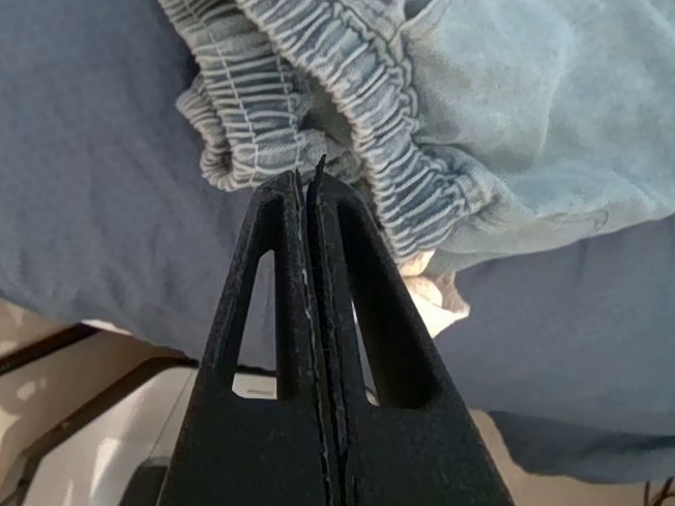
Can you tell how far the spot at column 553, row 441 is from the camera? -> 66.3 centimetres
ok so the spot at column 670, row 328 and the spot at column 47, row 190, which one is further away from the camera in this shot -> The spot at column 670, row 328
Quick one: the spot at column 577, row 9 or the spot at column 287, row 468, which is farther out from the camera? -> The spot at column 577, row 9
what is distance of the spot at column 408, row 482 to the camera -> 7.9 centimetres
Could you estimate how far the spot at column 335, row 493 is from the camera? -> 7.7 centimetres
